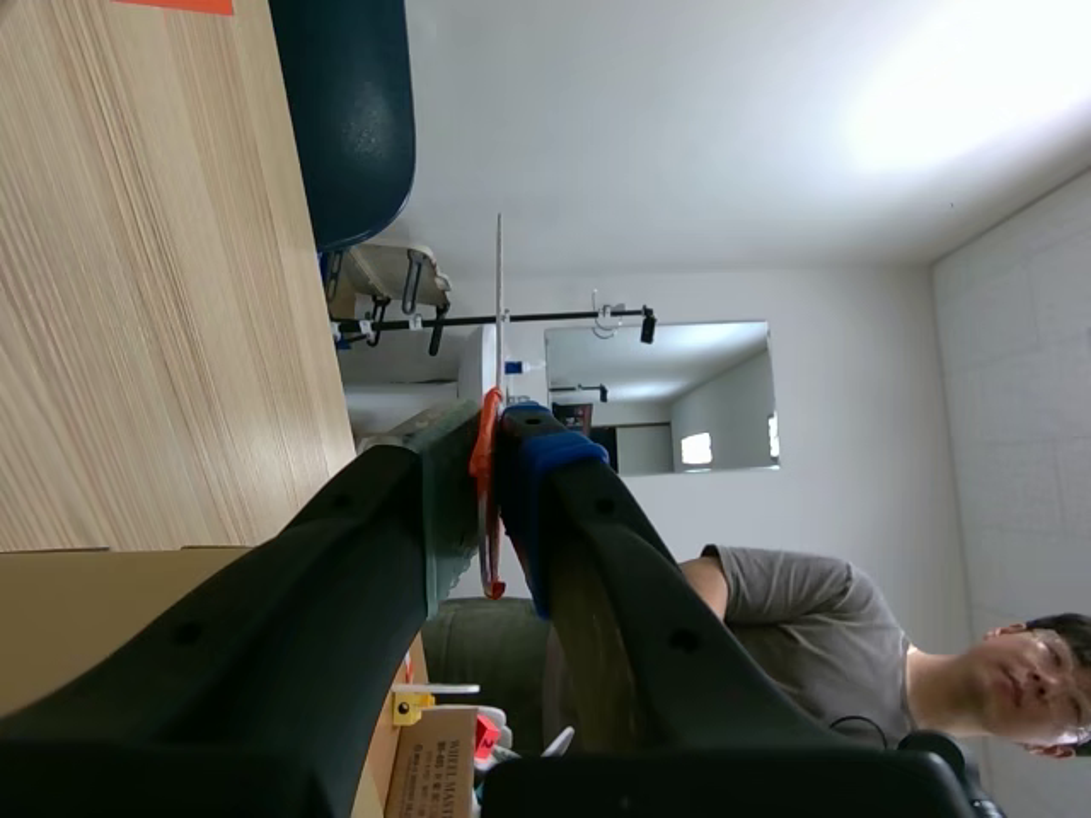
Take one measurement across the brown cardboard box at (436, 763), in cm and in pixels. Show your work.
Actual size ≈ 7.7 cm
Edges: (396, 761), (473, 765)
Apparent size = √((473 - 396)² + (765 - 761)²) = 77 px
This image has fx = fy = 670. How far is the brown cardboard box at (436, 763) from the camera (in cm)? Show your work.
Depth = focal length · actual size / apparent size = 670 · 7.7 / 77 = 67.0 cm
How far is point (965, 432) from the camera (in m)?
2.42
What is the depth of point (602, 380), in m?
2.92
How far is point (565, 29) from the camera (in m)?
1.24
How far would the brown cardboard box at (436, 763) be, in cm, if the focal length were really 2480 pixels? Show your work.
Depth = focal length · actual size / apparent size = 2480 · 7.7 / 77 = 248.0 cm
